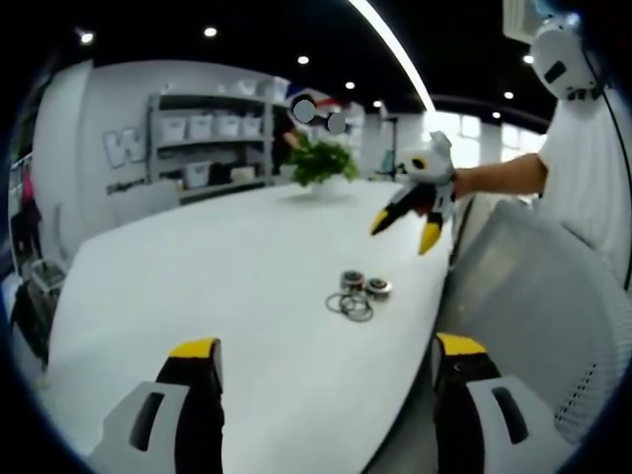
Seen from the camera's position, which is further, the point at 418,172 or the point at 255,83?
the point at 255,83

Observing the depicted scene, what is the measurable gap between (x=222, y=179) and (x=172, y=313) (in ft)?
7.805

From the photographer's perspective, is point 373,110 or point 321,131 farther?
point 373,110

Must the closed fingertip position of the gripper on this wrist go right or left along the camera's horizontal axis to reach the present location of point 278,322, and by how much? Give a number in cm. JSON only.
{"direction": "left", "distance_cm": 6.2}

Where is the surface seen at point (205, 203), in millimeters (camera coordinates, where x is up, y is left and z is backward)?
(208, 625, -989)

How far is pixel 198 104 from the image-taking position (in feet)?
5.817

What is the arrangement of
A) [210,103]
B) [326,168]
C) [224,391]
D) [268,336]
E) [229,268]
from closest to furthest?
[224,391]
[268,336]
[229,268]
[326,168]
[210,103]

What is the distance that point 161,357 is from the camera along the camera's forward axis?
17.4 cm

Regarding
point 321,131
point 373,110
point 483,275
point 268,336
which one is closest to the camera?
point 268,336

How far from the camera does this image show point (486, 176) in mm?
283

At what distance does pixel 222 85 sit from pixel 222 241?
7.604 ft

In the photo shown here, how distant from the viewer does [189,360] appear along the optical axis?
0.072 meters

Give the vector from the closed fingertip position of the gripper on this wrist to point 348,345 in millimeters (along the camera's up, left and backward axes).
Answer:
(-65, -27, -115)

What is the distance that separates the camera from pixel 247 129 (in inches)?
84.62

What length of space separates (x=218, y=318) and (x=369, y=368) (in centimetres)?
21.2

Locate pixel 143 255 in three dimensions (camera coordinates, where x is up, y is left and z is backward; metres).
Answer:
(-0.034, 0.490, -0.420)

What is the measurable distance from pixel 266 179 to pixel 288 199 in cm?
164.0

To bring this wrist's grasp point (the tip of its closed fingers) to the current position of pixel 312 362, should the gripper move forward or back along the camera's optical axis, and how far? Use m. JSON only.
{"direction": "forward", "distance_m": 0.090}

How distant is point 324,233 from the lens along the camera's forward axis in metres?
0.579

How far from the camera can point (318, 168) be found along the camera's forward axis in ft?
2.956

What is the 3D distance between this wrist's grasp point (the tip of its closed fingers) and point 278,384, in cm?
11.7

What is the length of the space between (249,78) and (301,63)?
116.9 centimetres

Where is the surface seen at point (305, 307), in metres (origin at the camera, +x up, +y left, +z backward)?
(-0.094, 0.025, -0.295)

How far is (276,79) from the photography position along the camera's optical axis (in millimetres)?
2209

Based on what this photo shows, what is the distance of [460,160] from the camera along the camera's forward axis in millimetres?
3845

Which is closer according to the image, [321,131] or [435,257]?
[435,257]

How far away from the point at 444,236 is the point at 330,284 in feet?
1.435
